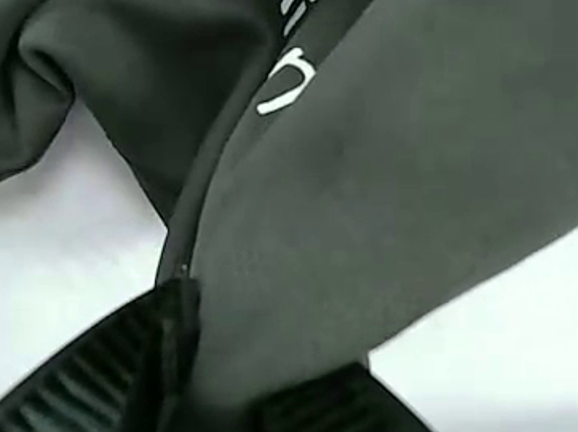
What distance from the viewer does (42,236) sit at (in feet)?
0.65

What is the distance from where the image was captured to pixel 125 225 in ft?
0.65

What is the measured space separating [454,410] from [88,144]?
132 millimetres

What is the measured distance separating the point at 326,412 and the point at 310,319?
0.01 meters

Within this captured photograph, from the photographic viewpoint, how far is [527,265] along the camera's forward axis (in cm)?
20.1

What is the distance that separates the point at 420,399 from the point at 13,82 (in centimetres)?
14.5

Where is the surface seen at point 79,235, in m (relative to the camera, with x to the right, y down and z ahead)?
(-0.059, 0.005, 0.198)

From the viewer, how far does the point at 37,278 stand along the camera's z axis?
20.3 cm

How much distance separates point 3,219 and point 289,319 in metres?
0.12

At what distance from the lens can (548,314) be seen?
20.7 centimetres

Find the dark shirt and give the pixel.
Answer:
(452,106)

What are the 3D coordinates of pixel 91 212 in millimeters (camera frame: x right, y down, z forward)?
(-54, -1, 196)

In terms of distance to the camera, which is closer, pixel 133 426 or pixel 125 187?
pixel 133 426

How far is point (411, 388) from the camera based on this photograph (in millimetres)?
217

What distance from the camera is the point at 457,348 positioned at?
0.21 metres

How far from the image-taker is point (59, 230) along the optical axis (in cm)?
19.8
